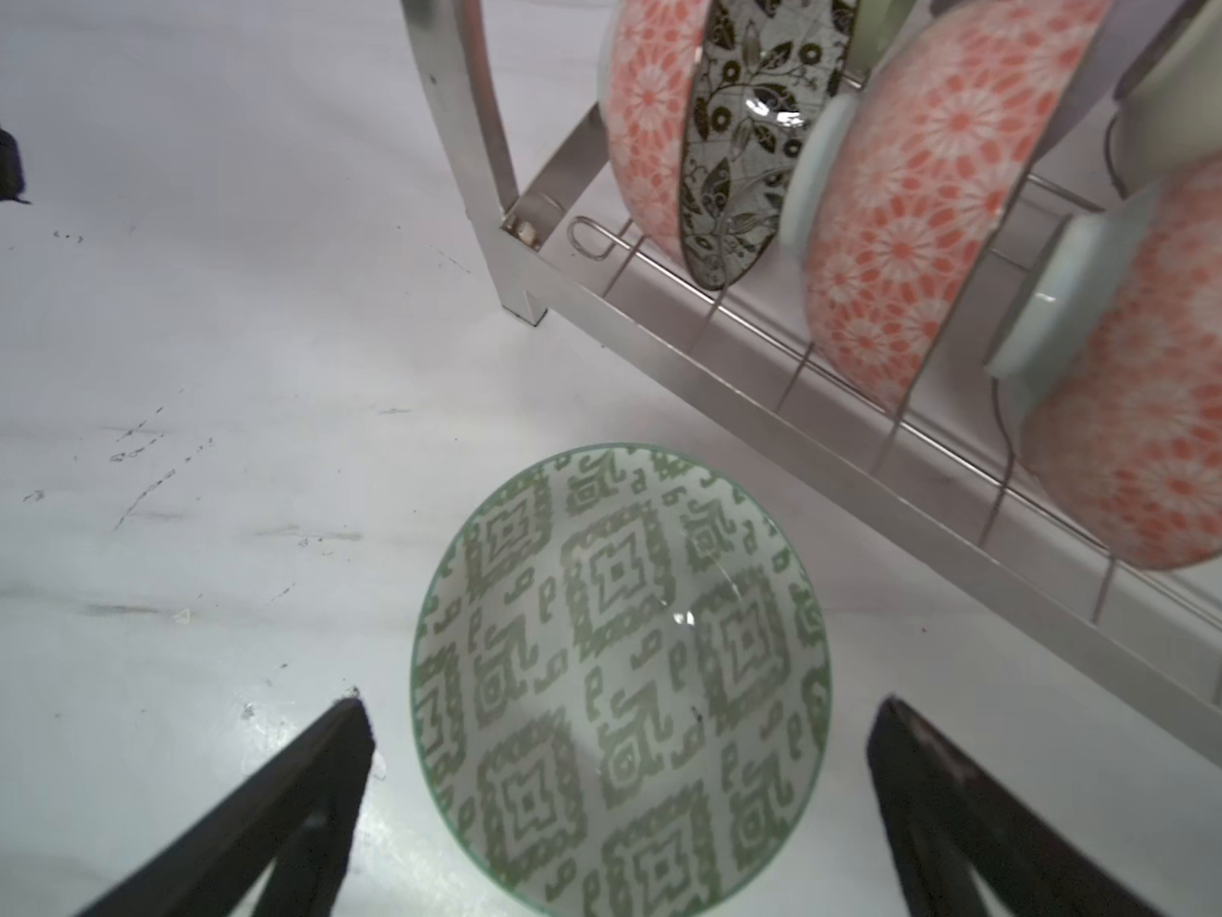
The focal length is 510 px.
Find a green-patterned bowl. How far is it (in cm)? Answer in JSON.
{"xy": [621, 676], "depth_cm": 19.2}
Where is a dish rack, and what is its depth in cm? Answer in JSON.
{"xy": [1171, 638], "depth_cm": 19.5}
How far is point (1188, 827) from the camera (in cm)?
17.9
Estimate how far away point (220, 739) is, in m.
0.19
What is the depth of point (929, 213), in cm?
11.5
